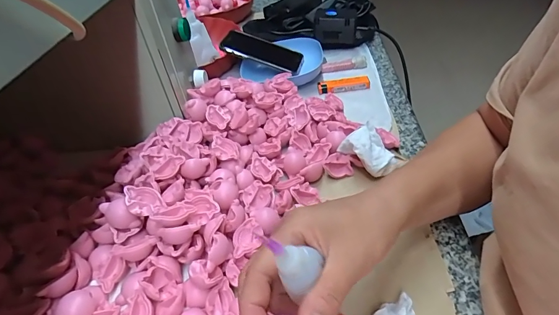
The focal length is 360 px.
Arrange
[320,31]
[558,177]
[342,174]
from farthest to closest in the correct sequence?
[320,31]
[342,174]
[558,177]

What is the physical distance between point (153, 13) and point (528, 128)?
377mm

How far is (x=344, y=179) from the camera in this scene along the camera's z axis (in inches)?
16.32

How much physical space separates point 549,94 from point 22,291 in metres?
0.428

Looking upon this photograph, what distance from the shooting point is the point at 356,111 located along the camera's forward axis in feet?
1.660

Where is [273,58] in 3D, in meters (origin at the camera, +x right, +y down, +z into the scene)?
(-0.008, -0.167, 0.596)

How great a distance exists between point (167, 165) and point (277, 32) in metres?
0.418

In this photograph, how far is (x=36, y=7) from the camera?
211 millimetres

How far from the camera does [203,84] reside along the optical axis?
0.479 metres

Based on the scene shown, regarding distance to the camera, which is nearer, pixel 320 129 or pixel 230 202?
pixel 230 202

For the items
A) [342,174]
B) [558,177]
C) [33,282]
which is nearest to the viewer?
[558,177]

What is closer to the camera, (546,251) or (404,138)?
(546,251)

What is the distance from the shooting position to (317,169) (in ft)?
1.345

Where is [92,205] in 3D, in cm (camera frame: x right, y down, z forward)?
(-18.8, 4.8, 37.7)

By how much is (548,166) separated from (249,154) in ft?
0.994

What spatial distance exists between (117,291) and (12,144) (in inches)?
11.04

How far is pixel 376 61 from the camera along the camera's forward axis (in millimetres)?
611

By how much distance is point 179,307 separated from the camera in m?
0.299

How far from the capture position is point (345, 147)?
0.408m

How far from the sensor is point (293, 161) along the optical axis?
42.3 centimetres

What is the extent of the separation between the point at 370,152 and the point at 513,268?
0.196 metres

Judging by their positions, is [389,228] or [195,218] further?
[195,218]

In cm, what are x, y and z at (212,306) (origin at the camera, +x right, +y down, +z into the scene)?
(-5.4, 12.2, 30.5)
